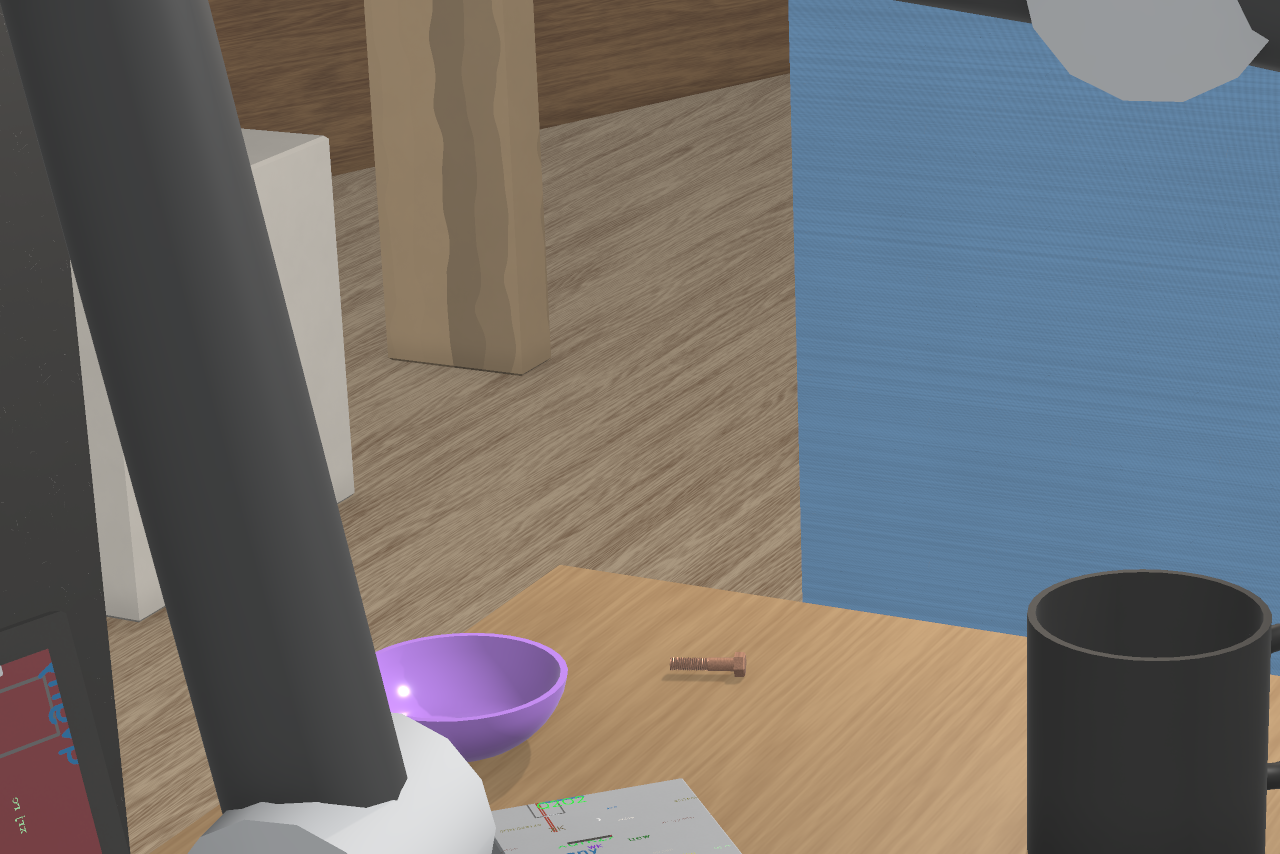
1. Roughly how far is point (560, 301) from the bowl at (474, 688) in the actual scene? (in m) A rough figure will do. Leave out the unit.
2.9
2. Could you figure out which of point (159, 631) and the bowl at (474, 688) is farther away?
point (159, 631)
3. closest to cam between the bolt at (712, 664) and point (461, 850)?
point (461, 850)
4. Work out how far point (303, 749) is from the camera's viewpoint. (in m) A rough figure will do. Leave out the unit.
0.9
